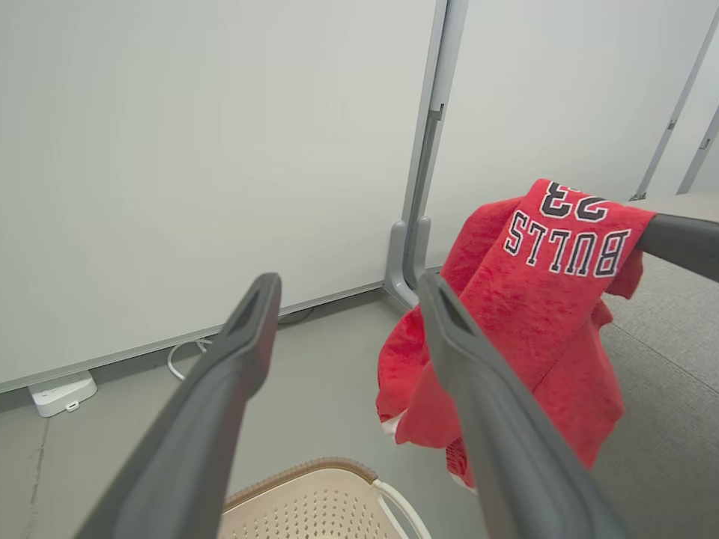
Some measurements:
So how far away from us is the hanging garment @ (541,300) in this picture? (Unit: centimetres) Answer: Approximately 20.2 centimetres.
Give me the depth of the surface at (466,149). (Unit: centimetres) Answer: Approximately 85.2 centimetres.
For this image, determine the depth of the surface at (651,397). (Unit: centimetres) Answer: Approximately 37.6 centimetres.
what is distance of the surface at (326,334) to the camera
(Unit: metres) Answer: Approximately 0.864 metres.
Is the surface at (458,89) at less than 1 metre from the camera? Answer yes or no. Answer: Yes.
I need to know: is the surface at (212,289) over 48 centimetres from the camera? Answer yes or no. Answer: Yes.
